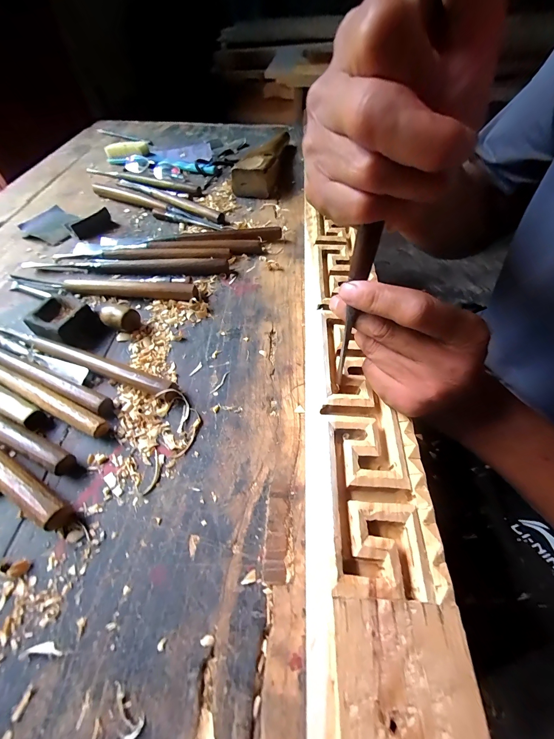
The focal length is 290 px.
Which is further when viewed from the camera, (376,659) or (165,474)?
(165,474)

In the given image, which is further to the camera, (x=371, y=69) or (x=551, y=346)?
(x=551, y=346)

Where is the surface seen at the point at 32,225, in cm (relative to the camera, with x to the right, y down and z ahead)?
(-36.8, -21.6, 43.3)

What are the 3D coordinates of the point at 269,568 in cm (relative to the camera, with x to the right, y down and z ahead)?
(-0.5, 13.3, 19.2)

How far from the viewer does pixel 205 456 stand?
239 mm

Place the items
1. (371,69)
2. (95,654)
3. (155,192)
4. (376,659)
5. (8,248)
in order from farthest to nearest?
(155,192) → (8,248) → (95,654) → (376,659) → (371,69)

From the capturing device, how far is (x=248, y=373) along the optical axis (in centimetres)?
28.7

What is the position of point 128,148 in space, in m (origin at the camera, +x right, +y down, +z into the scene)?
(-0.299, -0.443, 0.579)

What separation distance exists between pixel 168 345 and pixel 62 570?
0.658 feet

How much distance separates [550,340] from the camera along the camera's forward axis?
9.79 inches

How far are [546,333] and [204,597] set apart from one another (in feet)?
1.115

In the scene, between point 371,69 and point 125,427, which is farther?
point 125,427

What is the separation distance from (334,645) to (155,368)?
25.5 centimetres

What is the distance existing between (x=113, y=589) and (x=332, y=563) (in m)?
0.143

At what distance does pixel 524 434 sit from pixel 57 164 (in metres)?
0.876

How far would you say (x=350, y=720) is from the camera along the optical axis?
133 mm

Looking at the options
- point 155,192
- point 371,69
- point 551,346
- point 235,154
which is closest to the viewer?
point 371,69

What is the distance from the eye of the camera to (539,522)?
29.1cm

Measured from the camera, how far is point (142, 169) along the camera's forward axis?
566mm

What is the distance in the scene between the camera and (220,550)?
199mm

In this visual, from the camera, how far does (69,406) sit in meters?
0.247

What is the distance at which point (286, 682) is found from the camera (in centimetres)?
16.2

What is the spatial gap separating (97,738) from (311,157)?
0.332 m
